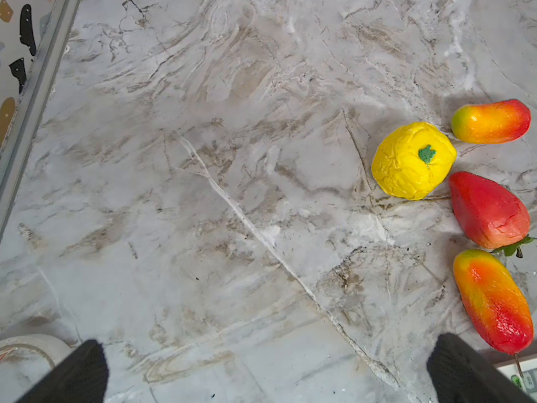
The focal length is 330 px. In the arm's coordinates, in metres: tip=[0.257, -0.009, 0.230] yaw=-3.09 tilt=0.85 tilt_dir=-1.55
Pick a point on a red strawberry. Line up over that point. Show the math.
Red strawberry: pixel (491, 212)
Going straight down, the gripper lands at: (256, 328)
Gap right in the image: about 0.206 m
Gap up in the image: about 0.086 m
Image right, in the arm's axes = (cos(yaw), sin(yaw)) = (cos(-3.09), sin(-3.09)) = (-0.999, -0.052)
Image up, in the arm's axes = (-sin(yaw), cos(yaw)) = (0.052, -0.999)
Move = gap right * image right + gap up * image up = 0.206 * (-0.999, -0.052) + 0.086 * (0.052, -0.999) = (-0.201, -0.097) m
Goal = tip + move = (0.257, -0.009) + (-0.201, -0.097) = (0.056, -0.106) m
Length of the move = sqrt((-0.201)^2 + (-0.097)^2) = 0.223 m
Lined up to begin with (within 0.02 m)? 0.223 >= 0.02, so no
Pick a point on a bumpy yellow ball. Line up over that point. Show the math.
Bumpy yellow ball: pixel (415, 157)
Going straight down, the gripper lands at: (256, 328)
Gap right in the image: about 0.137 m
Gap up in the image: about 0.127 m
Image right, in the arm's axes = (cos(yaw), sin(yaw)) = (cos(-3.09), sin(-3.09)) = (-0.999, -0.052)
Image up, in the arm's axes = (-sin(yaw), cos(yaw)) = (0.052, -0.999)
Move = gap right * image right + gap up * image up = 0.137 * (-0.999, -0.052) + 0.127 * (0.052, -0.999) = (-0.130, -0.134) m
Goal = tip + move = (0.257, -0.009) + (-0.130, -0.134) = (0.127, -0.143) m
Length of the move = sqrt((-0.130)^2 + (-0.134)^2) = 0.187 m
Lined up to begin with (within 0.02 m)? 0.187 >= 0.02, so no
